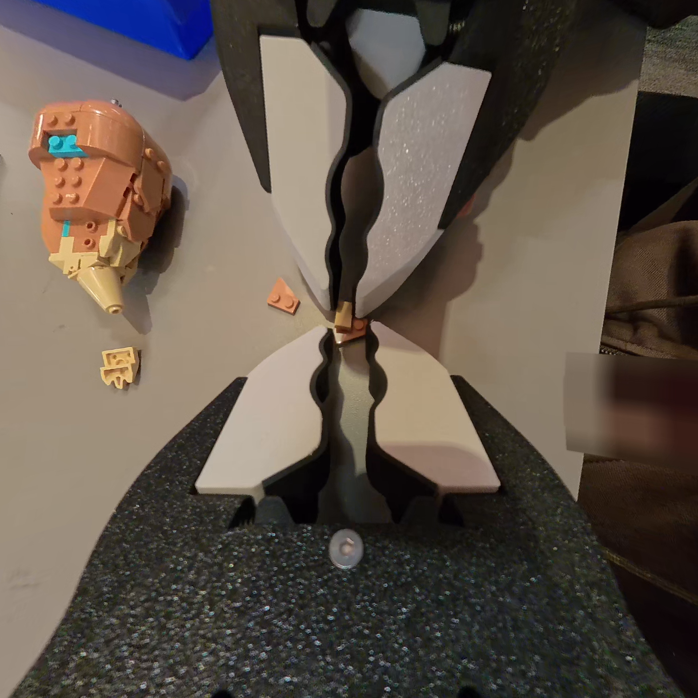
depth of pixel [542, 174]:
0.161 m.
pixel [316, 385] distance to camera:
0.095 m.
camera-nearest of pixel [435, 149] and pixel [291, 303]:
Pixel [435, 149].
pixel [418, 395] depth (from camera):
0.087 m.
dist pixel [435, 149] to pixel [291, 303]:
0.091 m.
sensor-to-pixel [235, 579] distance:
0.046 m.
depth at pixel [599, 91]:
0.169 m.
